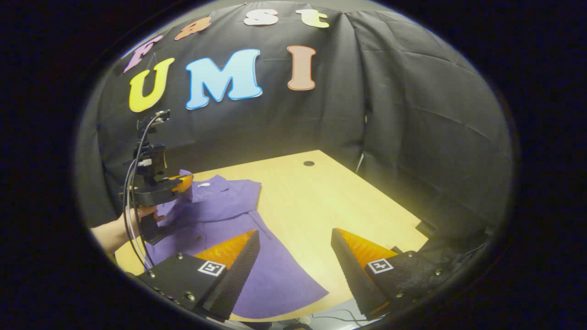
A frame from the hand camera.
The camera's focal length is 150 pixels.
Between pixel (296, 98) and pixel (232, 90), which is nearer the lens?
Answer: pixel (232, 90)
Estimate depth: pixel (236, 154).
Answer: 68.1 centimetres
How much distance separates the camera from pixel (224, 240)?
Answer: 28.7 centimetres
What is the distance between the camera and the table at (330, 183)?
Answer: 52.7 centimetres
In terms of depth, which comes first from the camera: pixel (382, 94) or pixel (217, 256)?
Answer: pixel (217, 256)
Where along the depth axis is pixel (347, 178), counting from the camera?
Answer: 55.0 centimetres
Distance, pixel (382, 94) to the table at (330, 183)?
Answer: 55.3 centimetres
